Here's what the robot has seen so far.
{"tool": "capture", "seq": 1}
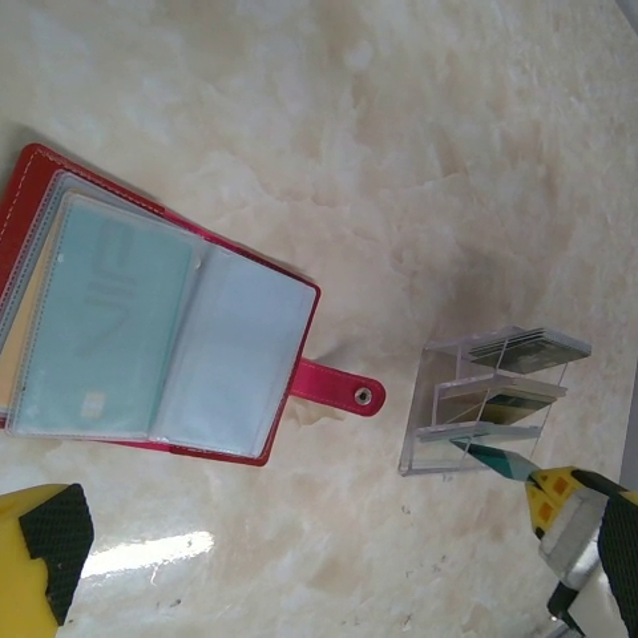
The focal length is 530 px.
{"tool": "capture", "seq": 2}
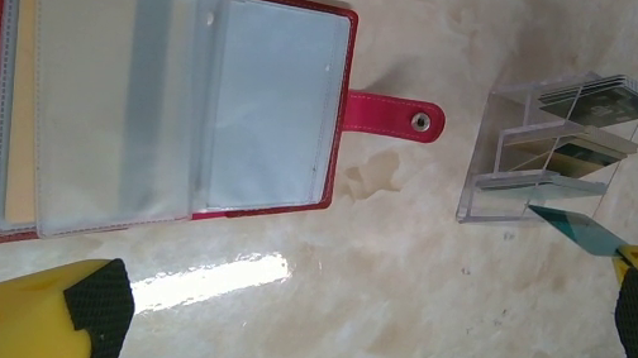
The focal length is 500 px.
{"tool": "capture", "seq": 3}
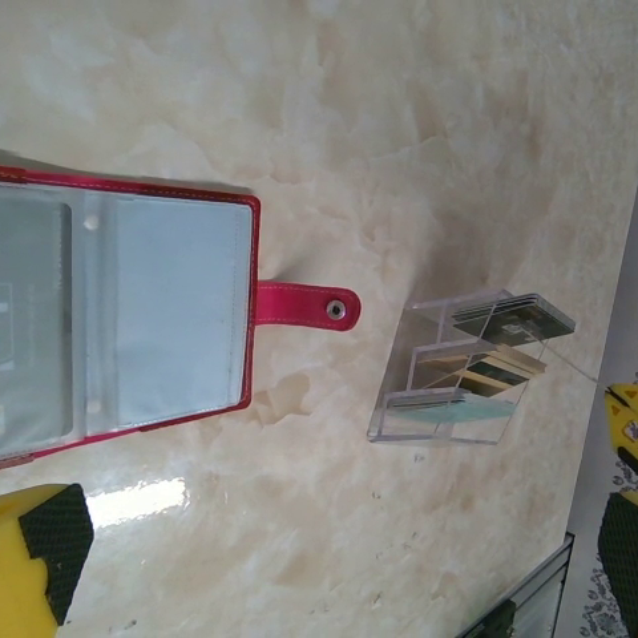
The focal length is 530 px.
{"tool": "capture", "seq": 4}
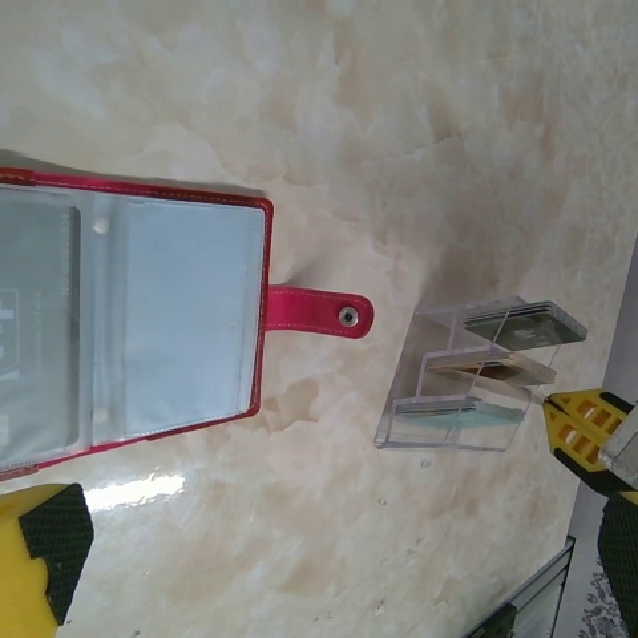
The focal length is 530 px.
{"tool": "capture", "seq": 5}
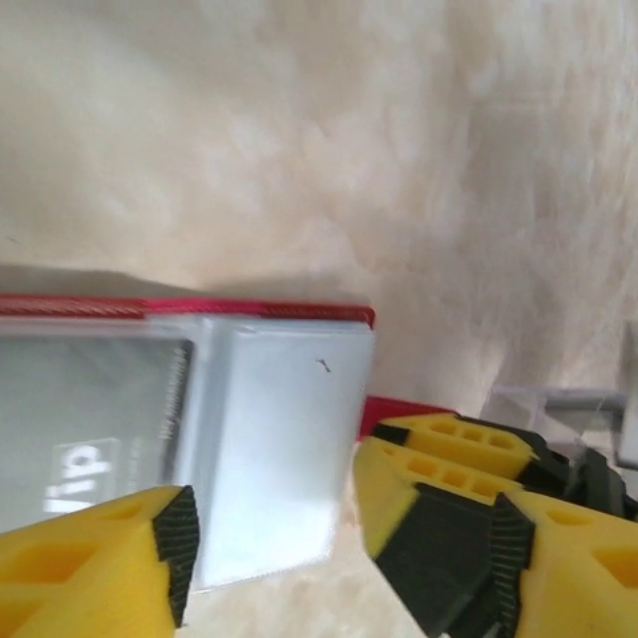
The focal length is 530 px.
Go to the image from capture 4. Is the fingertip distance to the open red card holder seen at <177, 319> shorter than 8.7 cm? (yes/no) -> No.
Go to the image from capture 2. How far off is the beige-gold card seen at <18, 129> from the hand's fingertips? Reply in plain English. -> Roughly 14.3 cm.
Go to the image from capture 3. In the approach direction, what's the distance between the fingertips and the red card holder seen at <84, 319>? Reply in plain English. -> Estimated 10.3 cm.
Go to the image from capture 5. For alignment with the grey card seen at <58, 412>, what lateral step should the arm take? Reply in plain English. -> For the grey card seen at <58, 412>: 7.0 cm to the left.
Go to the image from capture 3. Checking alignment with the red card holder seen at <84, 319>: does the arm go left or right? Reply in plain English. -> Looks like left.
